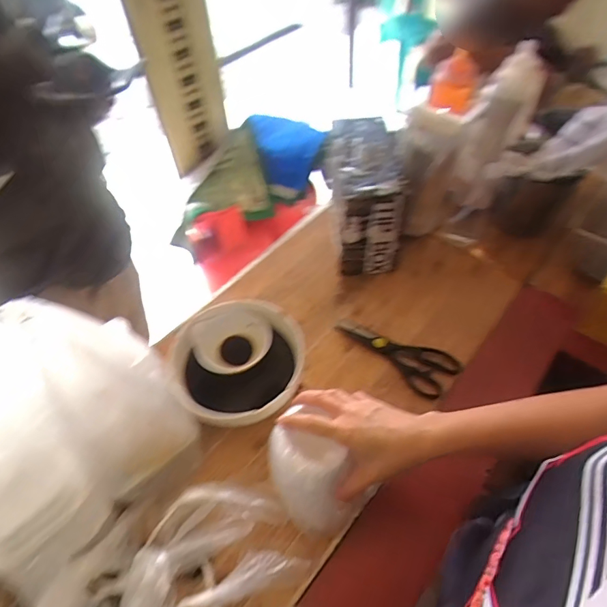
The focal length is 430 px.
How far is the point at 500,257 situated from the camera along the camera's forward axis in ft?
2.548

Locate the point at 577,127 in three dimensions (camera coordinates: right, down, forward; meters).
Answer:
(0.431, -0.278, 0.676)

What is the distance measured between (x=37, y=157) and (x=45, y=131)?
0.049 metres

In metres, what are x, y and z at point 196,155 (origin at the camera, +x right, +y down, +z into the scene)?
(-0.342, -0.470, 1.365)

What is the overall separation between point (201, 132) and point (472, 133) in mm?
962

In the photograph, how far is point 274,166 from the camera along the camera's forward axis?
1.436 metres

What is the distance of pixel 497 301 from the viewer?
0.736 metres

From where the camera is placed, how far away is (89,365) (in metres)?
0.407

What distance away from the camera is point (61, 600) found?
15.21 inches

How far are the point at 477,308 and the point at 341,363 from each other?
266 mm

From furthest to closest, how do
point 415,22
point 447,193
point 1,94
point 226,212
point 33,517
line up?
point 415,22 → point 226,212 → point 447,193 → point 1,94 → point 33,517

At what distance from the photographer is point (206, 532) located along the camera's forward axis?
466 mm

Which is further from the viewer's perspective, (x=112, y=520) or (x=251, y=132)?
(x=251, y=132)

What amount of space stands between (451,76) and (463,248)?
30.4 centimetres

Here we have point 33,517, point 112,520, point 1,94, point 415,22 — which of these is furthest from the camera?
point 415,22

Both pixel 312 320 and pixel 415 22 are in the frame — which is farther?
pixel 415 22

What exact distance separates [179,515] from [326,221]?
53.3cm

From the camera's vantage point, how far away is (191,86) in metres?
1.246

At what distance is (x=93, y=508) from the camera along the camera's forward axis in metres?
0.465

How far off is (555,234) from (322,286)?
46.2cm

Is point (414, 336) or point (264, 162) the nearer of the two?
point (414, 336)

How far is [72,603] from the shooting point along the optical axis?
388mm

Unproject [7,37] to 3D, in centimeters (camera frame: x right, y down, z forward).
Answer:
(-48.5, -43.6, 70.4)
